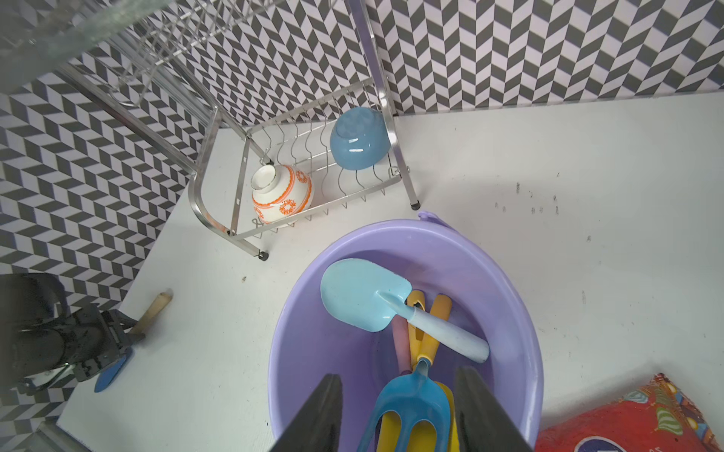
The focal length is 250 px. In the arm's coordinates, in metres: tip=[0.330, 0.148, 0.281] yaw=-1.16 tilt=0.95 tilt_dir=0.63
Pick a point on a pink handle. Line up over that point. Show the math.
Pink handle: at (401, 344)
Spot straight below the gripper: (442, 374)
Gap right in the image ≈ -0.042 m
Gap up in the image ≈ 0.030 m
Image right, in the arm's axes = (cos(yaw), sin(yaw)) = (cos(-1.16), sin(-1.16)) = (0.399, -0.917)
Image up, in the arm's axes = (-sin(yaw), cos(yaw)) = (0.917, 0.399)
Move = gap right · image right + gap up · image up = -0.042 · (0.399, -0.917) + 0.030 · (0.917, 0.399) = (0.011, 0.050) m
Target = tip + move = (0.330, 0.148) + (0.011, 0.050) = (0.341, 0.198) m
Length of the move = √(0.011² + 0.050²) = 0.051 m
Already lined up (within 0.02 m)? 0.051 ≥ 0.02, so no
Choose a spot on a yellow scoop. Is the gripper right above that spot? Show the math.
Yellow scoop: at (392, 429)
Spot straight below the gripper: (442, 374)
Gap right in the image ≈ -0.040 m
Gap up in the image ≈ -0.041 m
Image right, in the arm's axes = (cos(yaw), sin(yaw)) = (cos(-1.16), sin(-1.16)) = (0.399, -0.917)
Image up, in the arm's axes = (-sin(yaw), cos(yaw)) = (0.917, 0.399)
Move = gap right · image right + gap up · image up = -0.040 · (0.399, -0.917) + (-0.041) · (0.917, 0.399) = (-0.054, 0.020) m
Target = tip + move = (0.330, 0.148) + (-0.054, 0.020) = (0.276, 0.168) m
Length of the move = √((-0.054)² + 0.020²) = 0.058 m
Lined up (within 0.02 m)? 0.058 ≥ 0.02, so no
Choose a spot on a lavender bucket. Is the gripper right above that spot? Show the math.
Lavender bucket: at (306, 313)
Spot straight below the gripper: (442, 374)
Gap right in the image ≈ -0.109 m
Gap up in the image ≈ 0.048 m
Image right, in the arm's axes = (cos(yaw), sin(yaw)) = (cos(-1.16), sin(-1.16)) = (0.399, -0.917)
Image up, in the arm's axes = (-sin(yaw), cos(yaw)) = (0.917, 0.399)
Move = gap right · image right + gap up · image up = -0.109 · (0.399, -0.917) + 0.048 · (0.917, 0.399) = (0.001, 0.119) m
Target = tip + move = (0.330, 0.148) + (0.001, 0.119) = (0.331, 0.267) m
Length of the move = √(0.001² + 0.119²) = 0.119 m
Lined up (within 0.02 m)? 0.119 ≥ 0.02, so no
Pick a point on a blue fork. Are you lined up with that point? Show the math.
Blue fork: at (410, 396)
Spot straight below the gripper: (442, 374)
Gap right in the image ≈ -0.024 m
Gap up in the image ≈ -0.017 m
Image right, in the arm's axes = (cos(yaw), sin(yaw)) = (cos(-1.16), sin(-1.16)) = (0.399, -0.917)
Image up, in the arm's axes = (-sin(yaw), cos(yaw)) = (0.917, 0.399)
Move = gap right · image right + gap up · image up = -0.024 · (0.399, -0.917) + (-0.017) · (0.917, 0.399) = (-0.025, 0.015) m
Target = tip + move = (0.330, 0.148) + (-0.025, 0.015) = (0.305, 0.163) m
Length of the move = √((-0.025)² + 0.015²) = 0.029 m
Lined up (within 0.02 m)? 0.029 ≥ 0.02, so no
